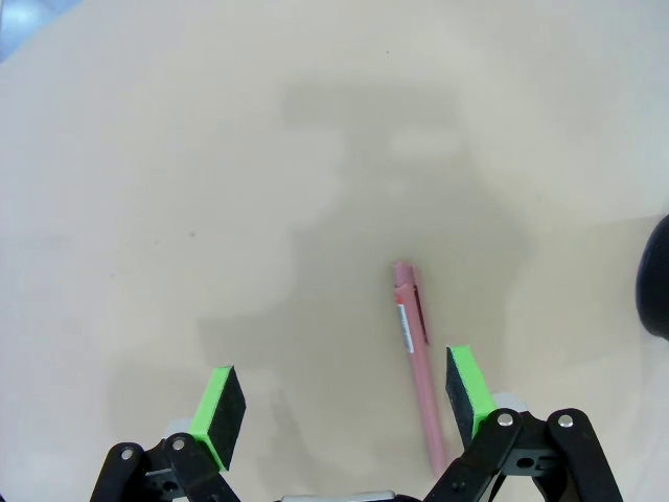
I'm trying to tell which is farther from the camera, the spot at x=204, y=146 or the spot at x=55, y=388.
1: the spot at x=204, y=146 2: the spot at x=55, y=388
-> 2
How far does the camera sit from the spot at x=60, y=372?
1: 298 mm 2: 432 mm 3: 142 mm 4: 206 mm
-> 4
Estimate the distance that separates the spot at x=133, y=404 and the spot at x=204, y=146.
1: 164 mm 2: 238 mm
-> 1
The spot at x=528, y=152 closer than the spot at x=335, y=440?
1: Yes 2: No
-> 1
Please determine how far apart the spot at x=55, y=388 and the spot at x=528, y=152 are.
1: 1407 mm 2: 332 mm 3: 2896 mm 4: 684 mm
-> 2
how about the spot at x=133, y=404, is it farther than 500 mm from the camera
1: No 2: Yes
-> 1
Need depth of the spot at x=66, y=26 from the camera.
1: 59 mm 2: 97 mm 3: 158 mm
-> 3
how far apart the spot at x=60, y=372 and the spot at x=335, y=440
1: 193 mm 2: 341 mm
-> 1
